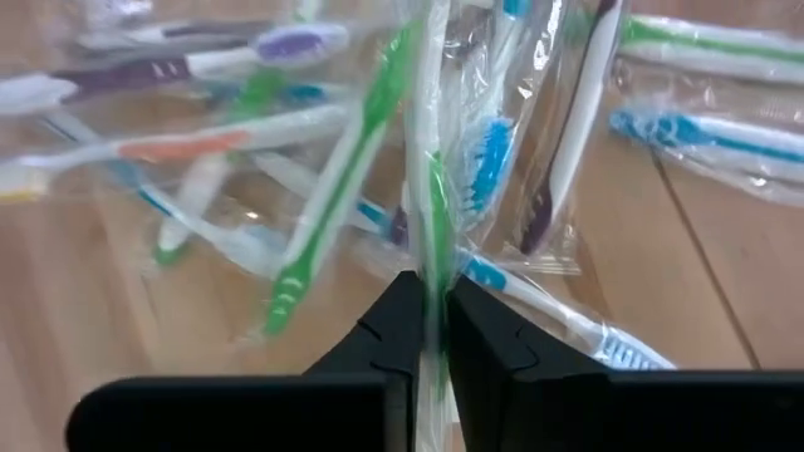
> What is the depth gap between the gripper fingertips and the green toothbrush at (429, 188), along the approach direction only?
2.8 centimeters
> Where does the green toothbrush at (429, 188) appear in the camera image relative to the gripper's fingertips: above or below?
above
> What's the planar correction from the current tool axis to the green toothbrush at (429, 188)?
left: 0.2 centimeters; up: 2.1 centimeters
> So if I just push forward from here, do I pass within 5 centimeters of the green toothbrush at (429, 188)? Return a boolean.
true
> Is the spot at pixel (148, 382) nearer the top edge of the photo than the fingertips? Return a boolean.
false
